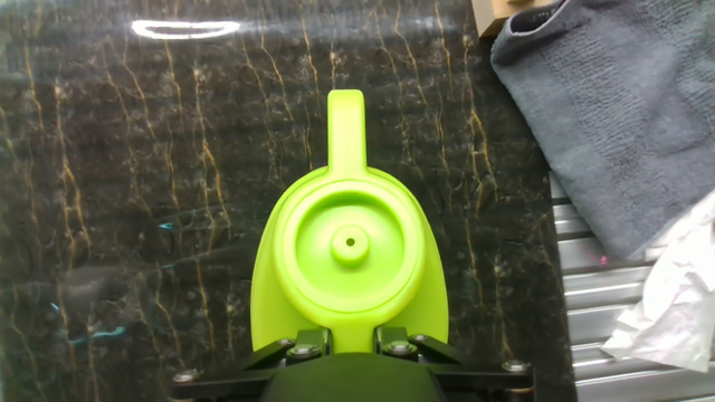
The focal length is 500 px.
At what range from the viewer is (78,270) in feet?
1.768

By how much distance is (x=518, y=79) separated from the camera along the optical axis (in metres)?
0.551

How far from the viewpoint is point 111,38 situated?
54.3 centimetres

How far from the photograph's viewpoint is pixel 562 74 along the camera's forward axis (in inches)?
21.81

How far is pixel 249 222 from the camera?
548mm

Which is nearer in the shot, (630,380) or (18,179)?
(18,179)

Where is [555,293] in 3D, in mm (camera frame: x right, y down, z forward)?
(217, 108, 565)

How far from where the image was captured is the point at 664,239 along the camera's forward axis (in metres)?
0.566

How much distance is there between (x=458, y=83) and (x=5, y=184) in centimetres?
49.9

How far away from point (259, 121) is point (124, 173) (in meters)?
0.154

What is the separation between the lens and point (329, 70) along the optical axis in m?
0.555

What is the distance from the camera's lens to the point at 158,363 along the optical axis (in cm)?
54.3

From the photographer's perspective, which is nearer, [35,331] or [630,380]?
[35,331]

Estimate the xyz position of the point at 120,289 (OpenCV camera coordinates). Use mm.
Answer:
(-257, 100, 541)

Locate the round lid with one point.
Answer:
(349, 241)

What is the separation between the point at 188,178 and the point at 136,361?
203 millimetres

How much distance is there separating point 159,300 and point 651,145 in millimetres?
560
